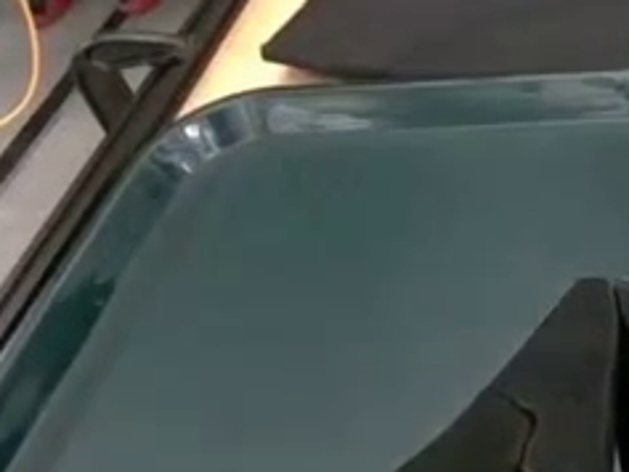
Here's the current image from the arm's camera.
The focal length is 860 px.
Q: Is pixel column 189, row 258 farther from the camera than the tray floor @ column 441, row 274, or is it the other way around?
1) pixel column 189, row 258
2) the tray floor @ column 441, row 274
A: 1) pixel column 189, row 258
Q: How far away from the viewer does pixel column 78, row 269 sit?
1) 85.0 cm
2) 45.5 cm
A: 2) 45.5 cm
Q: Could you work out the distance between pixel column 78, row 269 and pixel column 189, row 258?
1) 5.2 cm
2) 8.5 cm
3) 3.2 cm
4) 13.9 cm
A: 1) 5.2 cm
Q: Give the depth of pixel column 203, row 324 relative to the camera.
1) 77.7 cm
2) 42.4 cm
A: 2) 42.4 cm
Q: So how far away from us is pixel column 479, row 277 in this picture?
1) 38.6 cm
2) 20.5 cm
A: 1) 38.6 cm
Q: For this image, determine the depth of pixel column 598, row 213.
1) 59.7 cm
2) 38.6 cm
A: 2) 38.6 cm
